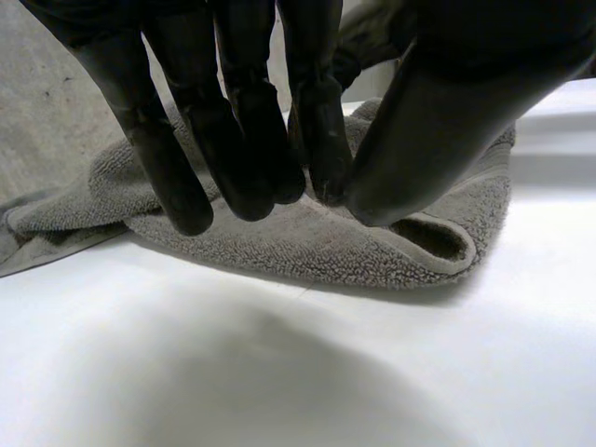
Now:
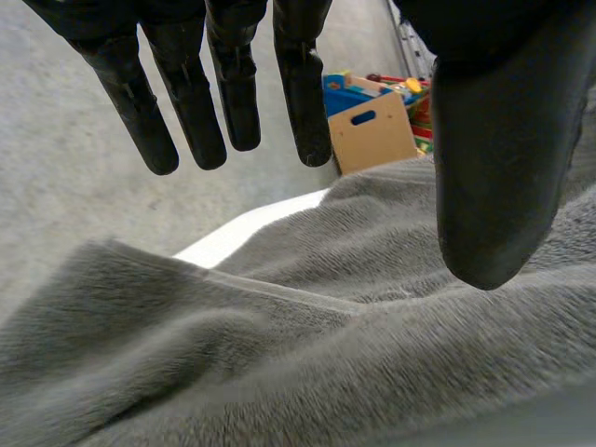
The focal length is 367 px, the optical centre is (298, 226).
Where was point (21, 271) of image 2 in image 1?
[105, 119]
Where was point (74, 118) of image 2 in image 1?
out of view
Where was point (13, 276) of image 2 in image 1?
[98, 122]
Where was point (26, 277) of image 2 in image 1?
[108, 125]
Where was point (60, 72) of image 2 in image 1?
out of view
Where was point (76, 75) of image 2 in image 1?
out of view
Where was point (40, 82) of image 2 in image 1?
out of view
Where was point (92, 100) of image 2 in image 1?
out of view
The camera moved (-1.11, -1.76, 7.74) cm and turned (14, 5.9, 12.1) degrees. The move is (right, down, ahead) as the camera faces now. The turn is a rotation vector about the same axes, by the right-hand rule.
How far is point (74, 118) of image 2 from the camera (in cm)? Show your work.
Same point in image 1: out of view, so can't triangulate
Depth by eye ≈ 61.7 cm
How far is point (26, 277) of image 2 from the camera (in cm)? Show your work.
Same point in image 1: (108, 125)
Lens distortion: small
Without the rotation = (108, 125) rotated by (-14, -5.9, -12.1) degrees = (54, 260)
Disparity in x = 54 − 26 = 28 px
Pixels from centre = 54 − 298 = -244 px
Depth = (focal length × move right − pixels from centre × move ahead) / disparity = (367 × (-1.11) − (-244) × 7.74) / 28 = (-407.37 − (-1888.56)) / 28 = 1481.19 / 28 = 52.9 cm
